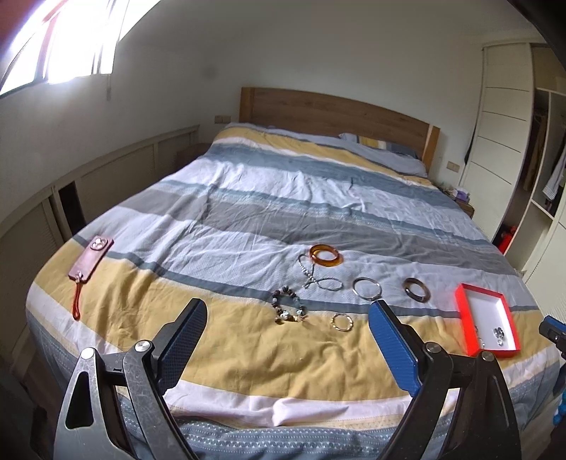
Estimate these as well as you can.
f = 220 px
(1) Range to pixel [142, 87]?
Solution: Maybe 940 mm.
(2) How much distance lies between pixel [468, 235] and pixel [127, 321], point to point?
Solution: Roughly 1271 mm in a straight line.
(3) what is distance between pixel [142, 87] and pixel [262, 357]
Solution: Approximately 1657 mm.
